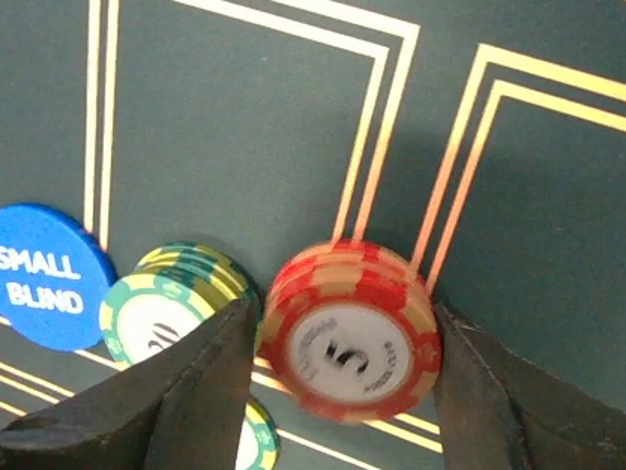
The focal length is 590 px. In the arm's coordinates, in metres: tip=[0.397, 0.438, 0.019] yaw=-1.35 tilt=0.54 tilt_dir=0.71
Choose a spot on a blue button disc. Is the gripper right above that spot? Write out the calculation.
Blue button disc: at (45, 274)
Spot straight below the gripper: (342, 312)
Offset right in the image ≈ -0.093 m
Offset up in the image ≈ -0.003 m
Image right, in the arm's axes = (cos(yaw), sin(yaw)) = (cos(-1.35), sin(-1.35)) = (0.219, -0.976)
Image up, in the arm's axes = (-sin(yaw), cos(yaw)) = (0.976, 0.219)
Move = offset right × image right + offset up × image up = -0.093 × (0.219, -0.976) + (-0.003) × (0.976, 0.219) = (-0.023, 0.090) m
Goal = tip + move = (0.397, 0.438) + (-0.023, 0.090) = (0.374, 0.528) m
Length of the move = √((-0.023)² + 0.090²) = 0.093 m
Lined up (within 0.02 m)? 0.093 ≥ 0.02, so no
